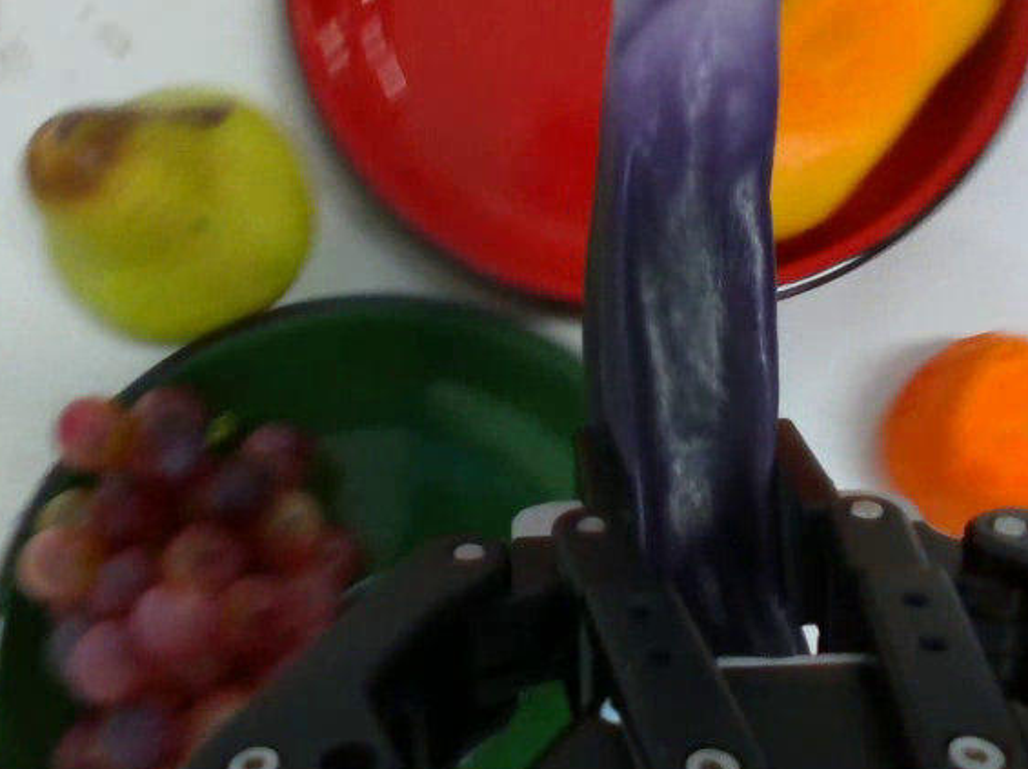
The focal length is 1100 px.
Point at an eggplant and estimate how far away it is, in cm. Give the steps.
Position in the image: (685, 342)
Edges: (587, 292), (774, 288)
Apparent span = √((774 − 587)² + (292 − 288)²) = 187 px
Actual span ≈ 3.0 cm
Depth = focal length × actual span ÷ apparent span = 1100 × 3.0 ÷ 187 = 17.6 cm
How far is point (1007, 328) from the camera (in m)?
0.35
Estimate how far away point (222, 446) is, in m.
0.34
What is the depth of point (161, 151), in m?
0.30
